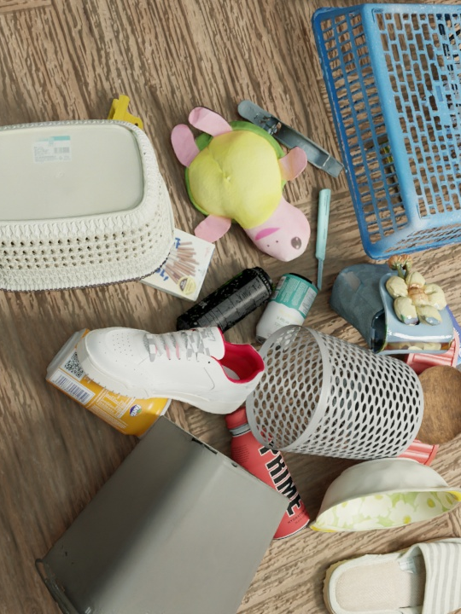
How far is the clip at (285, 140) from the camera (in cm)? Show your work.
Edges: (237, 104), (341, 172)
Actual size ≈ 16.5 cm
Apparent size = √((341 − 237)² + (172 − 104)²) = 124 px
Focal length ≈ 780 px
Depth = focal length × actual size / apparent size = 780 × 16.5 / 124 = 103.8 cm
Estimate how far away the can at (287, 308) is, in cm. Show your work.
Edges: (296, 273), (261, 343)
Actual size ≈ 10.6 cm
Apparent size = √((296 − 261)² + (343 − 273)²) = 78 px
Depth = focal length × actual size / apparent size = 780 × 10.6 / 78 = 106.0 cm
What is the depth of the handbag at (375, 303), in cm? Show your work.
Edges: (341, 269), (448, 349)
Actual size ≈ 17.8 cm
Apparent size = √((448 − 341)² + (349 − 269)²) = 134 px
Depth = focal length × actual size / apparent size = 780 × 17.8 / 134 = 103.6 cm
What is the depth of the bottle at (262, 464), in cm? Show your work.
Edges: (232, 412), (297, 532)
Actual size ≈ 18.1 cm
Apparent size = √((297 − 232)² + (532 − 412)²) = 136 px
Depth = focal length × actual size / apparent size = 780 × 18.1 / 136 = 103.8 cm
